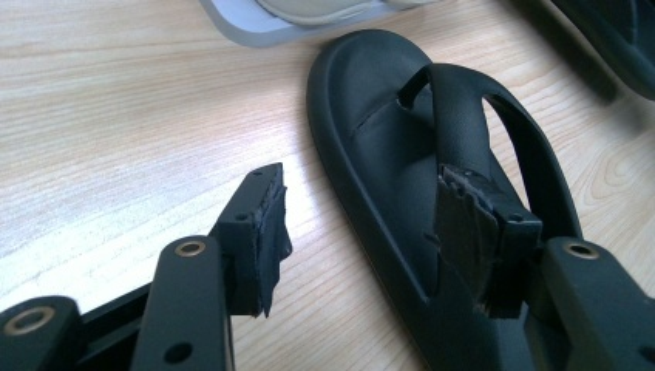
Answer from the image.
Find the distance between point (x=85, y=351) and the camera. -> 5.8 cm
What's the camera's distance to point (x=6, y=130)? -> 14.4 cm
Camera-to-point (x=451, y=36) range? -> 29.1 cm
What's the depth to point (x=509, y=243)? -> 7.4 cm
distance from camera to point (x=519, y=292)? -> 7.8 cm
